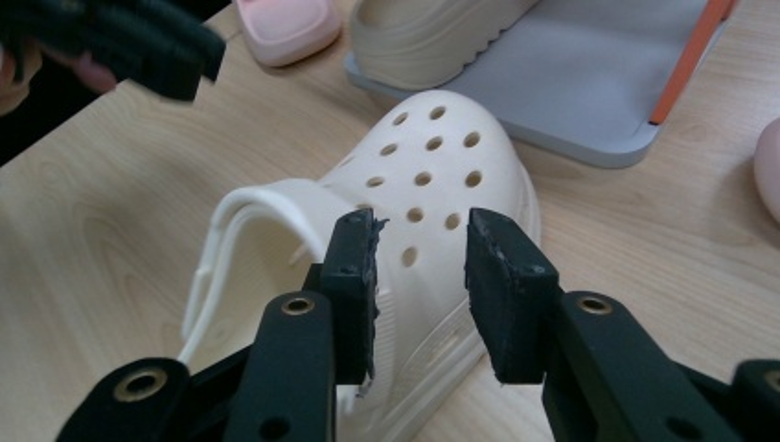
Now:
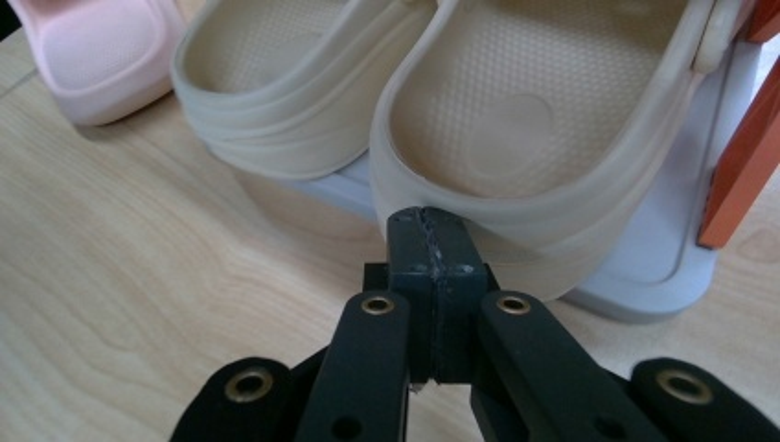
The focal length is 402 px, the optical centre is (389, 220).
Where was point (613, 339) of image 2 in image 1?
[594, 178]
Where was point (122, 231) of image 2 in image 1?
[296, 122]
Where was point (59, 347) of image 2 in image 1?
[262, 175]
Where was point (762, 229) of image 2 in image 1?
[699, 125]
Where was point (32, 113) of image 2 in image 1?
[233, 61]
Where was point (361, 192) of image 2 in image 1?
hidden
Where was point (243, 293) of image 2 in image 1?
hidden
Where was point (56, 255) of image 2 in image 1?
[255, 133]
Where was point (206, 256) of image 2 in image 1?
[349, 134]
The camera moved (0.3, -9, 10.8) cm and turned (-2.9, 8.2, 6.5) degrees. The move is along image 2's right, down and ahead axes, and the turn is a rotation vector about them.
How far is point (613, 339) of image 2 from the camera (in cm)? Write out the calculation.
Match in image 1: (594, 178)
Lens distortion: small
Corrected for the turn = (594, 178) rotated by (2.9, -8.2, -6.5) degrees = (521, 142)
Shift in y = 142 - 339 = -197 px
Pixels from centre = 142 - 220 = -78 px
Depth = (focal length * move down - pixels from centre * move ahead) / shift = (402 * (-9) - (-78) * 10.8) / (-197) = (-3618 - (-842.4)) / (-197) = -2775.6 / (-197) = 14.1 cm
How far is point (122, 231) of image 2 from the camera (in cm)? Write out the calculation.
Match in image 1: (296, 122)
Lens distortion: small
Corrected for the turn = (296, 122) rotated by (2.9, -8.2, -6.5) degrees = (219, 110)
Shift in y = 110 - 231 = -121 px
Pixels from centre = 110 - 220 = -110 px
Depth = (focal length * move down - pixels from centre * move ahead) / shift = (402 * (-9) - (-110) * 10.8) / (-121) = (-3618 - (-1188)) / (-121) = -2430 / (-121) = 20.1 cm
